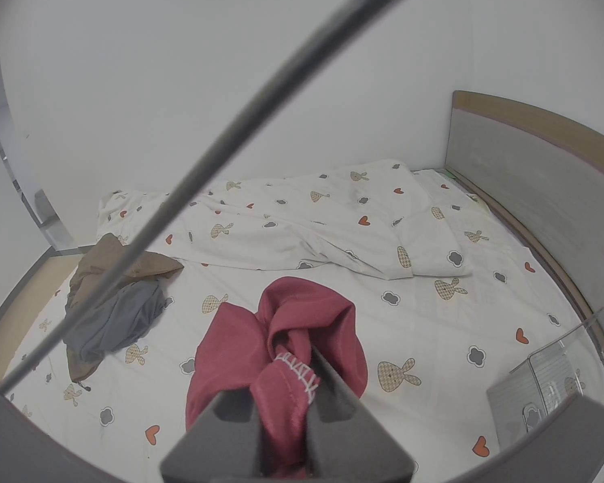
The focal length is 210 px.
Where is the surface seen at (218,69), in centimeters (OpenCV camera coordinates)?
(-35.3, -74.9, 70.3)

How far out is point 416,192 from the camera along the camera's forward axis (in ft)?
2.268

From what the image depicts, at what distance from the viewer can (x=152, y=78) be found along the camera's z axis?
678 mm

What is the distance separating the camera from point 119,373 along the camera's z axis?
359mm

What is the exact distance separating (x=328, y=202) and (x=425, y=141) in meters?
0.676

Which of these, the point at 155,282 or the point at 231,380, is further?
the point at 155,282

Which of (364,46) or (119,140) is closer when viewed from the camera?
(364,46)

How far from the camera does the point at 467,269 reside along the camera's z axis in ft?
1.524

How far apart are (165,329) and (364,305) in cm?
51.5

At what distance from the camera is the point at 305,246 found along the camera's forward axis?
581 millimetres

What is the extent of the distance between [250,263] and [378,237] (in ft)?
1.248

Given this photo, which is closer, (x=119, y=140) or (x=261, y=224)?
(x=261, y=224)

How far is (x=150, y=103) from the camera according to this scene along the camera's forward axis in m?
0.751

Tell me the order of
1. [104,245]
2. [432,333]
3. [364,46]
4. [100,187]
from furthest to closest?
[100,187], [364,46], [104,245], [432,333]

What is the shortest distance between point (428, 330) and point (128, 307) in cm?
72.7

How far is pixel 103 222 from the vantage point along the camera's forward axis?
0.880 m

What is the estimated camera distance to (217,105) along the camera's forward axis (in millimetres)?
802

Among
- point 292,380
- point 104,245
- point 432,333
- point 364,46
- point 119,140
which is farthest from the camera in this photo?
point 119,140

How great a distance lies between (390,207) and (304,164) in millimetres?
492

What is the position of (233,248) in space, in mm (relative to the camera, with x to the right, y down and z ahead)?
(-216, 22, 642)

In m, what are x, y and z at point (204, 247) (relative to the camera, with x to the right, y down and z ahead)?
(-0.337, 0.024, 0.683)

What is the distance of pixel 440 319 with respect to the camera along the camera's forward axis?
0.416m

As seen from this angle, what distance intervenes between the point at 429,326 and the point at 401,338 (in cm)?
7.4
